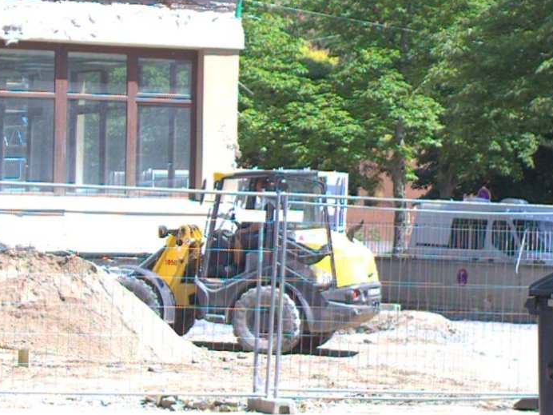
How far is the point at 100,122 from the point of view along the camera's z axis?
170ft

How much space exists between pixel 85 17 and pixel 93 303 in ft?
38.1

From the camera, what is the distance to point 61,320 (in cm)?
3414

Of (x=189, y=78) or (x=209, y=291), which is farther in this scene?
(x=189, y=78)

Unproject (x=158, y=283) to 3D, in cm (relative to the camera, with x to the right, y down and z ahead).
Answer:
(-160, 103, 3712)

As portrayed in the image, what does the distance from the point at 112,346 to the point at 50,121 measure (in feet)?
39.5

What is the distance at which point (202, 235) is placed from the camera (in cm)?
3761

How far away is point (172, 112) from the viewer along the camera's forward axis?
46291mm

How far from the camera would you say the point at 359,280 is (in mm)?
36464

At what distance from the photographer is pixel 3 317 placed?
34216 mm

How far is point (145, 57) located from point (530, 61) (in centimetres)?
1216

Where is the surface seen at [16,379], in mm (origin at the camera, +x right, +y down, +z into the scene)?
(-2706, 1776, 28381)

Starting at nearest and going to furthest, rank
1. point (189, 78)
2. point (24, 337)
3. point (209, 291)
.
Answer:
point (24, 337)
point (209, 291)
point (189, 78)

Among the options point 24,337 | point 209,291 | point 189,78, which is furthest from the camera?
point 189,78

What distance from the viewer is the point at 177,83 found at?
46164 mm

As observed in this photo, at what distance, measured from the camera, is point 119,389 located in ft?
88.7

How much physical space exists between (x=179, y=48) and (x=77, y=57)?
242 cm

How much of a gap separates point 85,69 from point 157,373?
52.5 ft

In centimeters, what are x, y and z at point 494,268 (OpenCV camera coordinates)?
(444, 123, 5618)

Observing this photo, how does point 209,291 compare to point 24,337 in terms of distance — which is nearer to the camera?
point 24,337

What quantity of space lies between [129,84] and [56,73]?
5.66m

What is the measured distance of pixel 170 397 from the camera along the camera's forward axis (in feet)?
84.8
